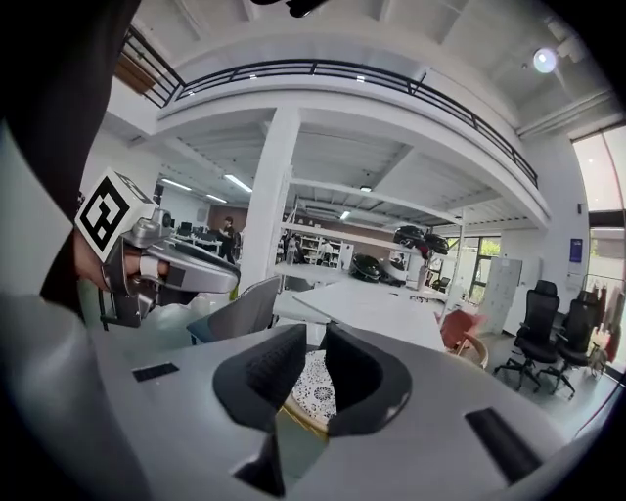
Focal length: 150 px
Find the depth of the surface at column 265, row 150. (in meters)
Its depth is about 1.178 m.
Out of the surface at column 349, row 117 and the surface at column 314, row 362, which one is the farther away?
The surface at column 349, row 117.
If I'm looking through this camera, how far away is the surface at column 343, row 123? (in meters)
It's about 1.272 m away.
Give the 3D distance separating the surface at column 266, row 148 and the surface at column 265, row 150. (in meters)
~0.022 m
